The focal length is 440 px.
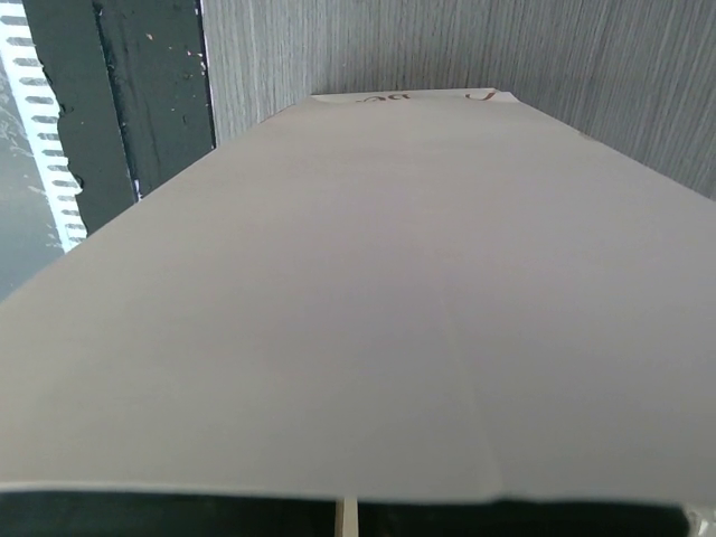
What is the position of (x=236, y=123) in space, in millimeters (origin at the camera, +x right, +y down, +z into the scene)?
(-79, -93, 280)

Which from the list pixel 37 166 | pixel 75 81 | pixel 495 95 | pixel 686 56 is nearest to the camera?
pixel 495 95

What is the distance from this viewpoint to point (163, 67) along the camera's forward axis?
265 millimetres

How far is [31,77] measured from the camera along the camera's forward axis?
0.27m

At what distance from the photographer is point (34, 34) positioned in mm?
259

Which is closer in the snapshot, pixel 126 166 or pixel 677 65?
pixel 677 65

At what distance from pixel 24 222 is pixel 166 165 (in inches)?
4.99

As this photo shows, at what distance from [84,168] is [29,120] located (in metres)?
0.04

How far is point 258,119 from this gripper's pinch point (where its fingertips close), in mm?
180

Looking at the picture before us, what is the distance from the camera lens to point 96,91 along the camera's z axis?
0.894 feet

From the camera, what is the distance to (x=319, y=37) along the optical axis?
252 mm

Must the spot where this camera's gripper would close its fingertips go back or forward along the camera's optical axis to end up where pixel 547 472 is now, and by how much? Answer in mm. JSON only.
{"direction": "back", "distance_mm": 119}

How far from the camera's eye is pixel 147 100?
0.901 feet

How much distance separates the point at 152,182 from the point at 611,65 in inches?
11.75

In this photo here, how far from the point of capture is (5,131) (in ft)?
0.95

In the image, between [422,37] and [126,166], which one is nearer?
[422,37]

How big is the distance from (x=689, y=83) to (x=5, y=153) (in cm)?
43.7

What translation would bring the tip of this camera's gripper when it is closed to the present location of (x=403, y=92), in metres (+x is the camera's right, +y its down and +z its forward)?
(0.028, -0.119, 0.101)

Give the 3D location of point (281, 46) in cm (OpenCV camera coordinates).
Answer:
(-4.6, -13.0, 25.6)

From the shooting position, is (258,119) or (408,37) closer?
(408,37)

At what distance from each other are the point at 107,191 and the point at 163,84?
0.09 meters

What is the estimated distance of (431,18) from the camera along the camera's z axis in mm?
244

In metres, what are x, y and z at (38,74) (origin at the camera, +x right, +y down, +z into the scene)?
(-0.200, -0.121, 0.271)

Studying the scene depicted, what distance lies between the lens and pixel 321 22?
0.815 ft

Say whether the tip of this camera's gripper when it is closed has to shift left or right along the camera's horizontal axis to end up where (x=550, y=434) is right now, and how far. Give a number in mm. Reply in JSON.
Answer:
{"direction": "right", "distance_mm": 17}

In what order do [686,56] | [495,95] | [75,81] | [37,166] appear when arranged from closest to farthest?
[495,95] < [686,56] < [75,81] < [37,166]
